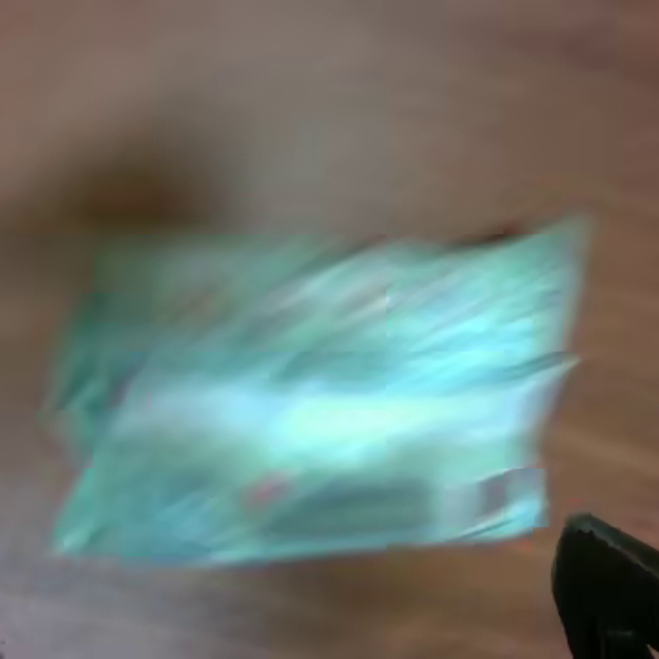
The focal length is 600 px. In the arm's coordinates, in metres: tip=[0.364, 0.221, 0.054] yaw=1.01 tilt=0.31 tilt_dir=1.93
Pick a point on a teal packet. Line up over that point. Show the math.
Teal packet: at (308, 385)
Going straight down, the gripper lands at: (218, 419)
Offset right in the image ≈ 0.024 m
Offset up in the image ≈ 0.008 m
Image right, in the arm's axes = (cos(yaw), sin(yaw)) = (cos(1.01), sin(1.01)) = (0.532, 0.847)
Image up, in the arm's axes = (-sin(yaw), cos(yaw)) = (-0.847, 0.532)
Move = offset right × image right + offset up × image up = 0.024 × (0.532, 0.847) + 0.008 × (-0.847, 0.532) = (0.006, 0.025) m
Goal = tip + move = (0.364, 0.221) + (0.006, 0.025) = (0.370, 0.246) m
Distance to move = √(0.006² + 0.025²) = 0.026 m
Lined up before the move (within 0.02 m)? 0.026 ≥ 0.02, so no
